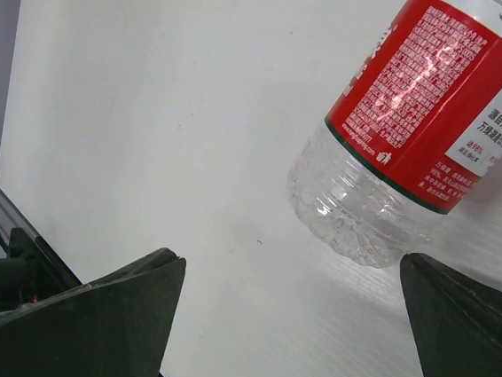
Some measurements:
Prompt: Sideways adjustment for the red label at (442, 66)? Answer in meters. A rough figure will do. Reply in plain English.
Response: It comes to 0.05 m right.

Prompt: how far ahead along the gripper direction is the red label
Answer in meters. A rough figure will do. Reply in plain English.
Response: Estimated 0.03 m.

